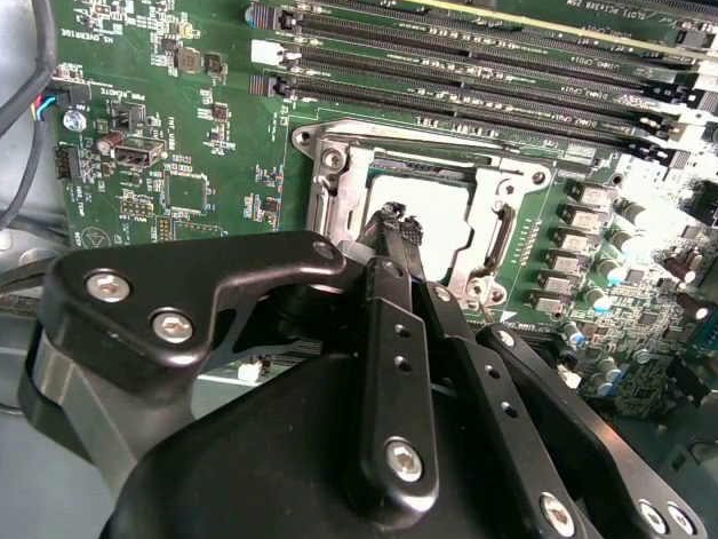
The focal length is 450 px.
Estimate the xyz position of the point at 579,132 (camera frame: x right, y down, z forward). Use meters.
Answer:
(0.084, -0.052, 0.171)

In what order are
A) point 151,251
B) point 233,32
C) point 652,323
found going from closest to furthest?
point 151,251
point 233,32
point 652,323

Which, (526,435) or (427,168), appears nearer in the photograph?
(526,435)

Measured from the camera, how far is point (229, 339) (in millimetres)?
97

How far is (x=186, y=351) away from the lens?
6.8 cm

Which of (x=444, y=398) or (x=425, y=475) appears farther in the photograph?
(x=444, y=398)

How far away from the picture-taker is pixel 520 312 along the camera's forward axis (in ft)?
0.69

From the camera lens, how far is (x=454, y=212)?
0.592 ft

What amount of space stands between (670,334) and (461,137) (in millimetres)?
144

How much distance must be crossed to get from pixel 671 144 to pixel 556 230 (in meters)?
0.05

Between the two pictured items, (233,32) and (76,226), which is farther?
(76,226)

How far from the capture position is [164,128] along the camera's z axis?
172 mm

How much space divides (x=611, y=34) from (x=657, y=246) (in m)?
0.09

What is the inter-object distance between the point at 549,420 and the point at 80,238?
19.4 cm

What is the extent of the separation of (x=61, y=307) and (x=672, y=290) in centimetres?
23.4

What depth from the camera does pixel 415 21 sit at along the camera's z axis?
15.3cm

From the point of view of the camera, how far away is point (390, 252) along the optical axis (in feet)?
0.45

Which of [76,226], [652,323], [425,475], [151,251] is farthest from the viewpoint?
[652,323]

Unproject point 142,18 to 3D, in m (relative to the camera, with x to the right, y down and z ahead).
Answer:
(-0.075, -0.087, 0.154)

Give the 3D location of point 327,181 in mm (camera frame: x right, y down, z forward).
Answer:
(-12, -35, 178)

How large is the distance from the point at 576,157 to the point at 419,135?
0.208 feet

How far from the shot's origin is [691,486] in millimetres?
193

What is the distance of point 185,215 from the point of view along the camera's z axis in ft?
0.62
